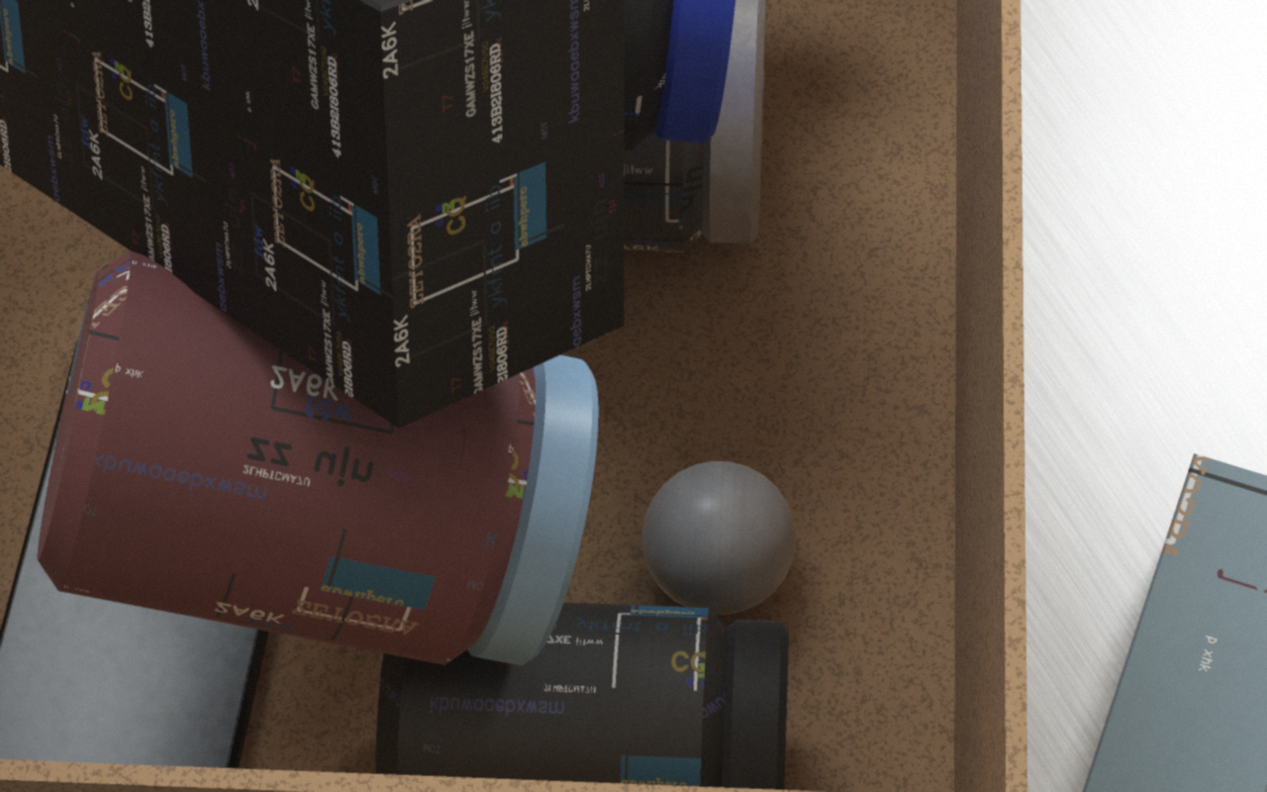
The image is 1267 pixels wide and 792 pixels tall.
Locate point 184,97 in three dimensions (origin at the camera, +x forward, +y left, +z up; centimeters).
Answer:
(72.3, 9.7, 6.4)

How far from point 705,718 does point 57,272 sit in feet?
0.831

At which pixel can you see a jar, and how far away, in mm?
(309, 487), 740 mm

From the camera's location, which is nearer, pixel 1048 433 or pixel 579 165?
pixel 579 165

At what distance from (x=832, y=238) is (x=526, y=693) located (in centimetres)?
19.9

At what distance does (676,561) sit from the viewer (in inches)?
33.66

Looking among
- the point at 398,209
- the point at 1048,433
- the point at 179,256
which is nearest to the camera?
the point at 398,209

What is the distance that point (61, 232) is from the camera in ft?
3.102

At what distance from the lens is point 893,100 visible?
3.158 ft

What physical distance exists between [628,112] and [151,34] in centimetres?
13.6

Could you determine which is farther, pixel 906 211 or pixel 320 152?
pixel 906 211

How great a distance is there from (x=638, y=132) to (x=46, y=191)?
144mm

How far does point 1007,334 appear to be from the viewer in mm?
728

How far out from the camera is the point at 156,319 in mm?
741

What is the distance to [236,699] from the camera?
33.97 inches

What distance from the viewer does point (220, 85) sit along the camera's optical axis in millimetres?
709

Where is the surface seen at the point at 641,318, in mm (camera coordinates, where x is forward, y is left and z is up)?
(928, -2, 21)

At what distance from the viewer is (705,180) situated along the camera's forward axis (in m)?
0.888
